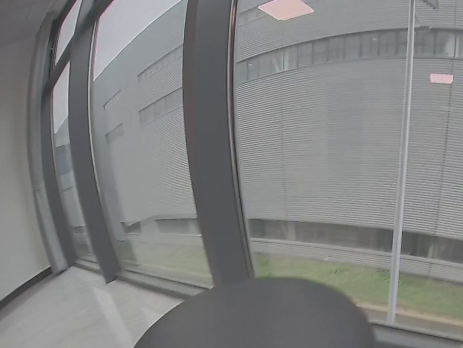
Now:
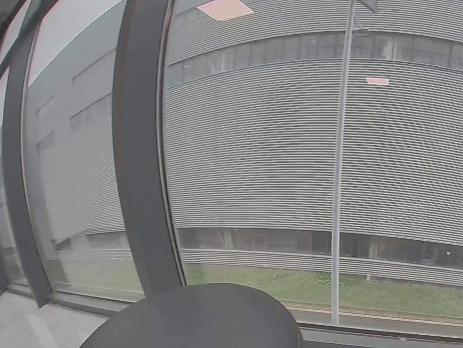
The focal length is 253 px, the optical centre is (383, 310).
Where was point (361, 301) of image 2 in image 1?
[417, 301]
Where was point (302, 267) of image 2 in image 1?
[362, 263]
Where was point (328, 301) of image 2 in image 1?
[385, 298]
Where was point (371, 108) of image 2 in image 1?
[436, 107]
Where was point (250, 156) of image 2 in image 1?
[314, 153]
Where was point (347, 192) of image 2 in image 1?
[410, 190]
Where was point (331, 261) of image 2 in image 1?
[392, 259]
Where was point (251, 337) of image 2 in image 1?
[321, 336]
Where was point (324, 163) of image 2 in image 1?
[388, 160]
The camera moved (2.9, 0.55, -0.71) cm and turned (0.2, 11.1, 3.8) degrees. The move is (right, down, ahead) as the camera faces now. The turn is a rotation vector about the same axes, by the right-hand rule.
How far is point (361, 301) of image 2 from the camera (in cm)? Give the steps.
Match in image 1: (417, 301)
Lens distortion: small
Corrected for the turn = (417, 301) rotated by (-0.2, -11.1, -3.8) degrees = (367, 301)
Disparity in x = 367 − 361 = 6 px, too small to triangulate
Estimated depth ≈ 86.7 cm
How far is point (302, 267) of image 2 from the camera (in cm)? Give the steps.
Match in image 1: (362, 263)
Lens distortion: small
Corrected for the turn = (362, 263) rotated by (-0.2, -11.1, -3.8) degrees = (308, 265)
Disparity in x = 308 − 302 = 6 px, too small to triangulate
Estimated depth ≈ 80.4 cm
